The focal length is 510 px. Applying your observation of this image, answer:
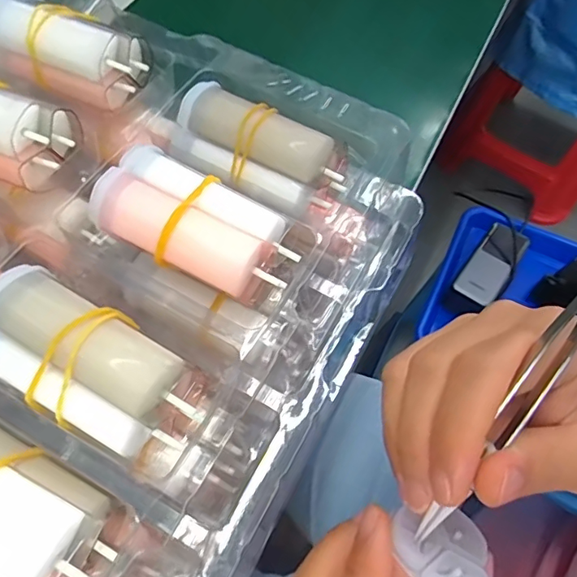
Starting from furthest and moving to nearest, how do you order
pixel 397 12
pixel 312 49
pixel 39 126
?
pixel 312 49 → pixel 397 12 → pixel 39 126

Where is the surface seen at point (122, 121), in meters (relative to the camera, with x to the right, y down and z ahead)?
(-0.079, -0.080, 0.244)

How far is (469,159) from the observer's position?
123.4cm

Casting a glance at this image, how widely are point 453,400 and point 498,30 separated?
3.598ft

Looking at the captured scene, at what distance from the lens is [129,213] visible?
174mm

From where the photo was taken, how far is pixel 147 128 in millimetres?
235

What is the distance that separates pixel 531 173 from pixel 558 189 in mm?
90

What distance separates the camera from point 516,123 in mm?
1473

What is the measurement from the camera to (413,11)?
0.676 m

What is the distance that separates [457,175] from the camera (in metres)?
1.265

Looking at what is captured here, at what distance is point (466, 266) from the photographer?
0.623m

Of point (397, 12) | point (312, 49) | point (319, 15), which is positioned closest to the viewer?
point (397, 12)

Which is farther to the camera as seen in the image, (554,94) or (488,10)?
(554,94)

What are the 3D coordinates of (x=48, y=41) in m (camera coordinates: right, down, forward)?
(-0.099, -0.102, 0.211)

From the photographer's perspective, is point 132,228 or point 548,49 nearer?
point 132,228

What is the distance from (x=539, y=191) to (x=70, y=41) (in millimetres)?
1277

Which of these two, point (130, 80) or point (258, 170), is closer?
point (258, 170)

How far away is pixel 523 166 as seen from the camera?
48.09 inches

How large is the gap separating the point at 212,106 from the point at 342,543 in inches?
6.68

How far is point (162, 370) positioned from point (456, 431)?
0.091m

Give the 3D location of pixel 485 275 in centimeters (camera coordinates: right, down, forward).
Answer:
(24.0, -1.5, 62.2)

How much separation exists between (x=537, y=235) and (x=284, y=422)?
62.0 cm

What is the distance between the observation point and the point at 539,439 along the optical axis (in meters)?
0.166
